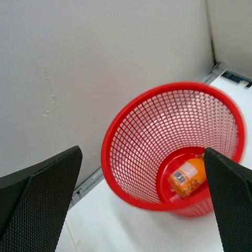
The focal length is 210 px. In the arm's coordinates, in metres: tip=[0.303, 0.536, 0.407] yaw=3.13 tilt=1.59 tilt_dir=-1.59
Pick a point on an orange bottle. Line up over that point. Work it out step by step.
Orange bottle: pixel (187, 177)
Going straight down, the gripper lands at: (213, 248)
Error right in the picture ≈ -0.025 m
Error up in the picture ≈ 0.131 m
Picture right, in the arm's axes = (cos(yaw), sin(yaw)) = (cos(3.13), sin(3.13)) = (-1.000, 0.012)
Picture up, in the arm's axes = (-sin(yaw), cos(yaw)) = (-0.012, -1.000)
Move = error right × picture right + error up × picture up = -0.025 × (-1.000, 0.012) + 0.131 × (-0.012, -1.000) = (0.023, -0.131) m
New position = tip + move = (0.303, 0.536) + (0.023, -0.131) = (0.326, 0.405) m
Length of the move = √(0.023² + (-0.131)²) = 0.133 m
Lined up already (within 0.02 m)? 0.133 ≥ 0.02, so no
